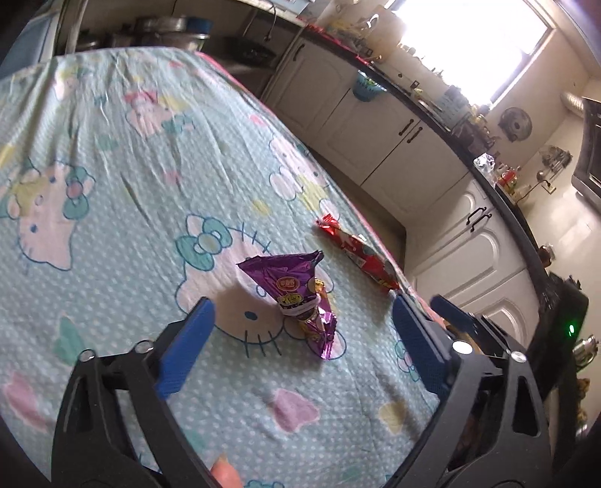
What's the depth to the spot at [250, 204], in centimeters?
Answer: That's 19.1 cm.
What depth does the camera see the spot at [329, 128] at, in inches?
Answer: It's roughly 49.9 in from the lens.
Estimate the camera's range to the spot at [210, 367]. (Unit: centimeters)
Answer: It's roughly 11.1 cm from the lens.
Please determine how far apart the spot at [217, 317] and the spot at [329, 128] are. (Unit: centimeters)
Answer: Close to 135.8 cm.
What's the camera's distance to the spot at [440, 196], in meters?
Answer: 1.219 m, roughly.
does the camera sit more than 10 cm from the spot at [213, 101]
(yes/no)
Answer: Yes
